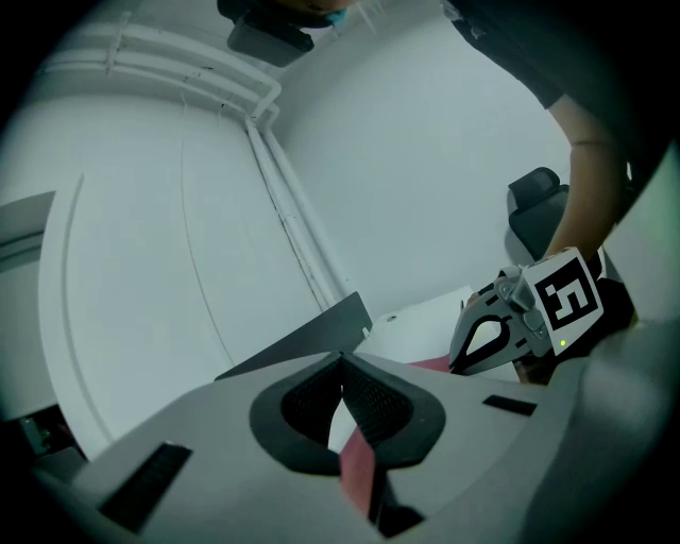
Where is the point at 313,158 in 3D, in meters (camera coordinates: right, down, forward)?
(-0.210, -0.899, 1.096)

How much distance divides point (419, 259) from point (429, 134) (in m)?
0.83

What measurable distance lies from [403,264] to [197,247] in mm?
1025

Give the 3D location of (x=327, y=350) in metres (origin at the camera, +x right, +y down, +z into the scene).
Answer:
(-0.052, 0.309, 0.604)

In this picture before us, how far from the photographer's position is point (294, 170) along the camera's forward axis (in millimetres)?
1172

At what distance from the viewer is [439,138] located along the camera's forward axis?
0.74 meters

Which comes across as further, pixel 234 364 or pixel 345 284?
pixel 345 284

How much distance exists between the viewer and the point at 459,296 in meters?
0.72

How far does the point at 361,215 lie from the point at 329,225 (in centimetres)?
23.6

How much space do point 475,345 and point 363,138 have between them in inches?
51.57

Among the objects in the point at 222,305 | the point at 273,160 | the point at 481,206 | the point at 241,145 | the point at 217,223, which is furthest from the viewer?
the point at 273,160

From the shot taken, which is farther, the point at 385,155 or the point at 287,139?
the point at 287,139

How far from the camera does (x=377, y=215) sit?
959 millimetres

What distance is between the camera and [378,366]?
0.08 m

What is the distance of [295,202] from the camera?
1.07m

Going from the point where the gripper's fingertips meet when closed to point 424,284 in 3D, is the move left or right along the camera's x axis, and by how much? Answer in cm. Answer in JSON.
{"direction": "right", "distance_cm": 49.4}

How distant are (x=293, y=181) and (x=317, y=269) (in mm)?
740

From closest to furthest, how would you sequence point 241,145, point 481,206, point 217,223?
point 217,223
point 481,206
point 241,145

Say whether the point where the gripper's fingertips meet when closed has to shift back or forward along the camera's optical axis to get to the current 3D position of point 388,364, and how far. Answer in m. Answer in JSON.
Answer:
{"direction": "back", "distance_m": 0.026}

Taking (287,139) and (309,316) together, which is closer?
(309,316)

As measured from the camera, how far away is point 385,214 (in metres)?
0.94

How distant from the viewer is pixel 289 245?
2.875ft

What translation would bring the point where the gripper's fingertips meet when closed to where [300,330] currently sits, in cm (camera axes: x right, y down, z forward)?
(-15.1, 15.2, 42.9)

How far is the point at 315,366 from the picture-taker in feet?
0.28

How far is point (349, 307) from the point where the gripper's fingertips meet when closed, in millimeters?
699

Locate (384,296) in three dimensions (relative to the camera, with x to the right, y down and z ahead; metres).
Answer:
(0.279, 0.155, 1.006)

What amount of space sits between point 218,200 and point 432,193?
1.15m
